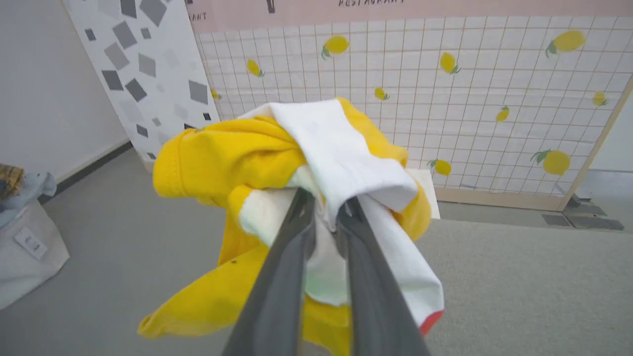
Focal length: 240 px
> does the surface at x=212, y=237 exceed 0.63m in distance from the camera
Yes
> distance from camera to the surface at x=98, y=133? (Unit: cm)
Approximately 139.2cm.
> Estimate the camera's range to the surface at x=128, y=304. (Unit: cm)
That's 72.8cm.
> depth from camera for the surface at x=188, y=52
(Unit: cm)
About 83.1cm.
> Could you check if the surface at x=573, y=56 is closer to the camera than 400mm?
No
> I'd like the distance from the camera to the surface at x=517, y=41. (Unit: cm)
60.2cm, roughly.
